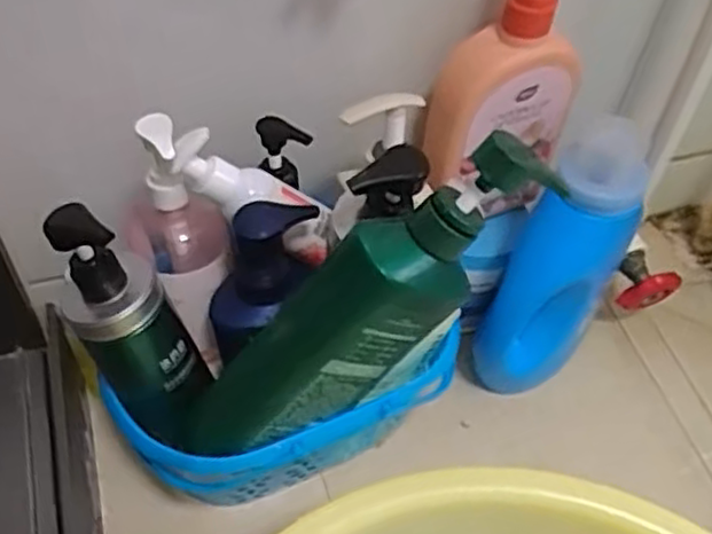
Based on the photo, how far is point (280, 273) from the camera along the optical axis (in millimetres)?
491

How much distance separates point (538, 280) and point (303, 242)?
18.0 cm

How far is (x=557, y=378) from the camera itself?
701 mm

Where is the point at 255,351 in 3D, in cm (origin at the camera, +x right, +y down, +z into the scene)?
(-6.4, 5.4, 49.6)

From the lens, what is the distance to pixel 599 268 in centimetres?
57.4

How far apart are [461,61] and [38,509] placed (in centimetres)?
46.7

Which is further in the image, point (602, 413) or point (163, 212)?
point (602, 413)

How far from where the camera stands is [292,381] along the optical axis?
469 millimetres

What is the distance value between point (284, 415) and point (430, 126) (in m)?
0.24

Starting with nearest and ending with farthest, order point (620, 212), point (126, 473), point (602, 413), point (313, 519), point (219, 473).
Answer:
1. point (313, 519)
2. point (219, 473)
3. point (620, 212)
4. point (126, 473)
5. point (602, 413)

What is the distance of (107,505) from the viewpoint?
59.2 cm

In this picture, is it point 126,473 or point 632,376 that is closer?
point 126,473

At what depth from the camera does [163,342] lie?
0.50 metres

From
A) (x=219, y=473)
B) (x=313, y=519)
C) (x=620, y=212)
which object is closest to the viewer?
(x=313, y=519)

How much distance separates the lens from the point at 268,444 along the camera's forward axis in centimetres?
49.4

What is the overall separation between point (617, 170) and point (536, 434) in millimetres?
237

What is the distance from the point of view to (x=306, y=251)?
1.719 ft

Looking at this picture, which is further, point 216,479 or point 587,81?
point 587,81

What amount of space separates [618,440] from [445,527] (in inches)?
10.47

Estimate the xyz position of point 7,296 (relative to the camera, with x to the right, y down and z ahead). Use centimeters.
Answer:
(-28.4, 2.3, 61.4)

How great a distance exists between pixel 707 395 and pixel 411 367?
1.010 feet

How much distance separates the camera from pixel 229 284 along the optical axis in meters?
0.54

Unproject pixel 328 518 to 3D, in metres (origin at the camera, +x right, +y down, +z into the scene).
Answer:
(-0.016, 0.142, 0.438)
